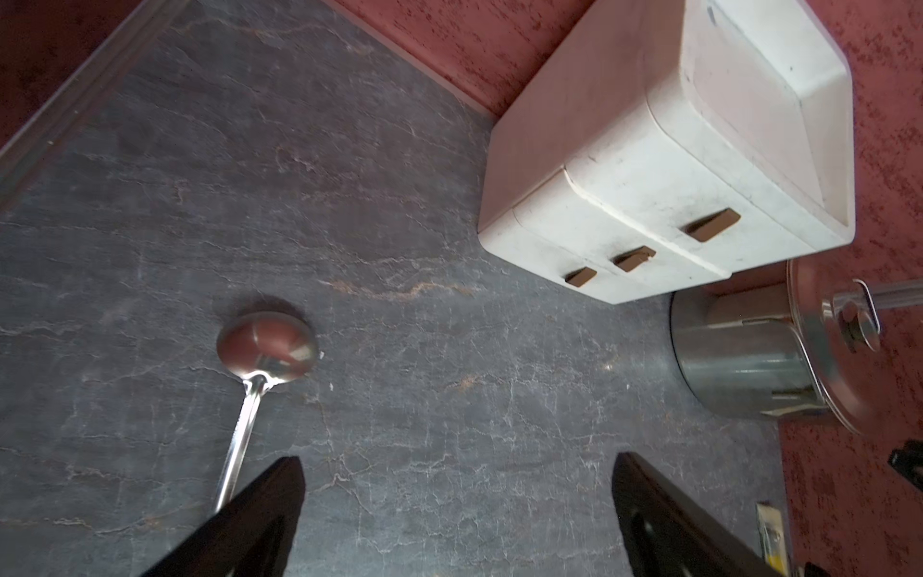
* **the spoon at (267,345) depth estimate:** 10 in
* **sideways alignment to the spoon at (267,345):** 6 in to the left
